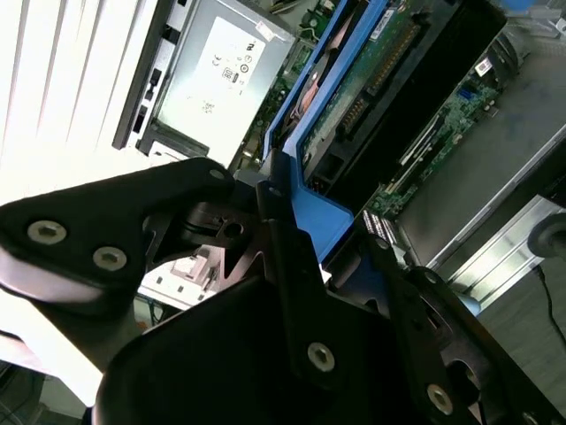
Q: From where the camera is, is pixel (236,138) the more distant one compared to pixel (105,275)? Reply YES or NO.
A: YES
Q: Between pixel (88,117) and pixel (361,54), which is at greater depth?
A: Pixel (88,117)
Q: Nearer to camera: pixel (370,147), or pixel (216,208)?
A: Pixel (216,208)
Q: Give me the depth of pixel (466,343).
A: 3.9 inches
